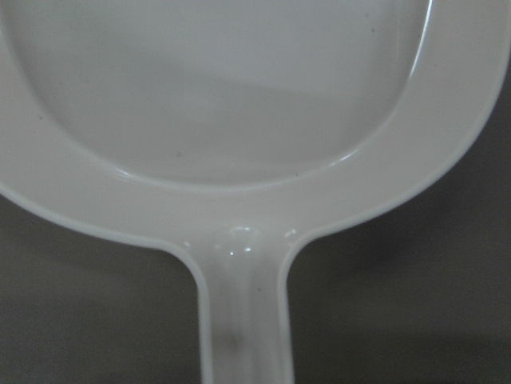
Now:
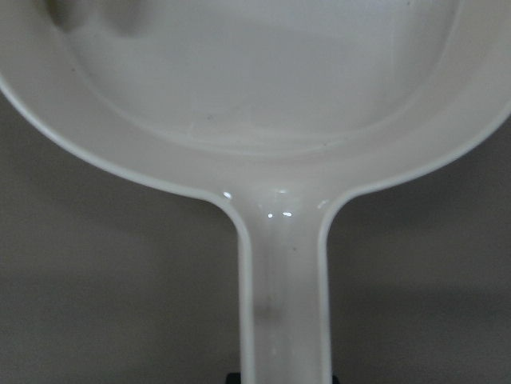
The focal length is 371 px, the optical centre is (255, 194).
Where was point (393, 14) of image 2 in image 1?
out of view
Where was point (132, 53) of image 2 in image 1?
out of view
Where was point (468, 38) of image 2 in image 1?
out of view
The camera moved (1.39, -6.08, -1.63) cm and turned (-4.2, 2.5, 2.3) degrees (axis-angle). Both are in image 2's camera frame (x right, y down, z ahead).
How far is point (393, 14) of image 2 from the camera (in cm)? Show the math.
Match in image 1: out of view, so can't triangulate
Depth by eye ≈ 17.2 cm
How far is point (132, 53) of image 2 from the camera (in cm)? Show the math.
Match in image 1: out of view, so can't triangulate
Depth by eye ≈ 15.9 cm
